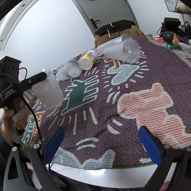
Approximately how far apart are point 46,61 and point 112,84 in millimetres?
2176

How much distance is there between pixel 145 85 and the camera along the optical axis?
0.179 metres

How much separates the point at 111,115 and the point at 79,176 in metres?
0.139

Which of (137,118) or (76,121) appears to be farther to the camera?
(76,121)

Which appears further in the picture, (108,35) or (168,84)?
(108,35)

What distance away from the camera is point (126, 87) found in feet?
0.710

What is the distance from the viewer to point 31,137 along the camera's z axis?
26.9cm

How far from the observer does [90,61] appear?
1.218ft

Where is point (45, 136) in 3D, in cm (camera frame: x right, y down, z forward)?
(-16.0, 12.5, 23.3)

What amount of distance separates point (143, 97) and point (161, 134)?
0.084 m

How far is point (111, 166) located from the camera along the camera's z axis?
0.106 meters

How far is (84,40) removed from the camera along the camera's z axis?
154.4cm

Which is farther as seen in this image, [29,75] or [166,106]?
[29,75]

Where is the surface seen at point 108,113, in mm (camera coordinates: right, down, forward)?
(28, 37, 187)

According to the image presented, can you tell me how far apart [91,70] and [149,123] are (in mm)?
315

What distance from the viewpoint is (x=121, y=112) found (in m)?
0.170

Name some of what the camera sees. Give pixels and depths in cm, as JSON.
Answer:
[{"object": "woven cloth", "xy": [129, 91], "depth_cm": 19.6}, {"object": "cup", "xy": [47, 89], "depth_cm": 19.5}]

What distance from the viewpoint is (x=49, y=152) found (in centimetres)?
6.6
